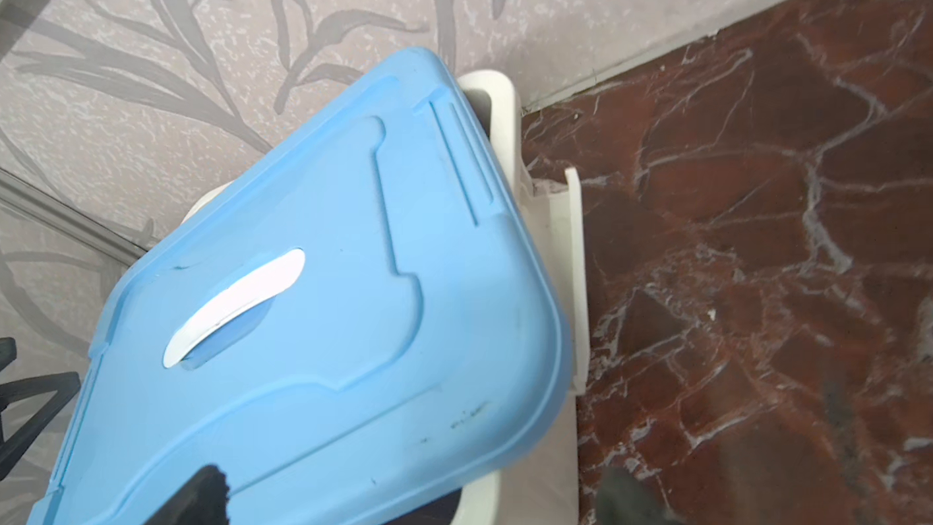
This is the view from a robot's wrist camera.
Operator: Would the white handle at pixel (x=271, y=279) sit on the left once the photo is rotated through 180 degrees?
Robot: no
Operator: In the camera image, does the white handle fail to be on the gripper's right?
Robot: yes
